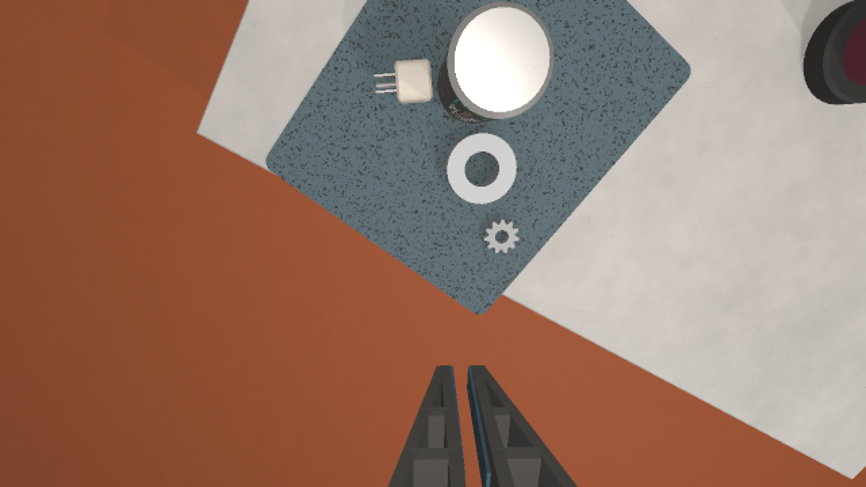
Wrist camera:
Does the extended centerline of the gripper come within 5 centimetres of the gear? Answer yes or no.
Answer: No
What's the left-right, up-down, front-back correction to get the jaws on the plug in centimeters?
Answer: Left 2.1 centimetres, up 9.0 centimetres and forward 25.5 centimetres
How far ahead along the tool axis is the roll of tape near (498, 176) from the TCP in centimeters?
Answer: 26.7 centimetres
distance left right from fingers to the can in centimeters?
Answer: Right 3.4 centimetres
